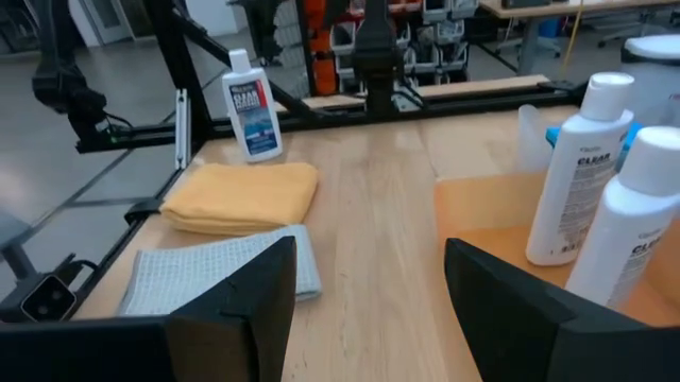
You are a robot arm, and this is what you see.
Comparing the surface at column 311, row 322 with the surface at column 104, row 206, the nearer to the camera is the surface at column 311, row 322.
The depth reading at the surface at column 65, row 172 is 2.62 m.
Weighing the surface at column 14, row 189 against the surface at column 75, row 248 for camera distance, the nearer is the surface at column 75, row 248.
